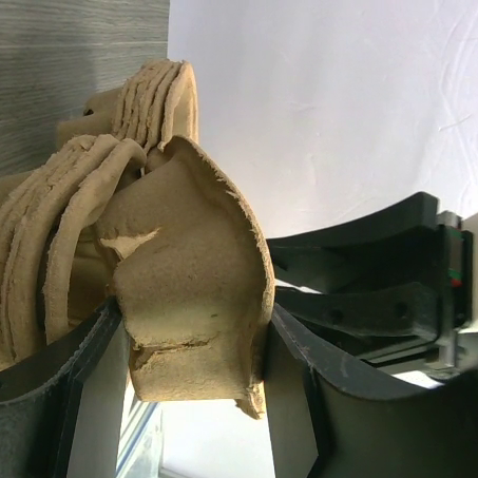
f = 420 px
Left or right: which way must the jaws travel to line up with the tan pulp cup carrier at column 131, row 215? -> Left, that's it.
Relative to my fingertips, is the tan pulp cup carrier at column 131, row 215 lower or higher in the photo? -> The tan pulp cup carrier at column 131, row 215 is higher in the photo.
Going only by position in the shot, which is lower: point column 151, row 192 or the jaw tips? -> The jaw tips are lower in the shot.
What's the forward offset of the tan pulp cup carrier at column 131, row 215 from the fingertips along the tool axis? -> Around 0.9 in to go.
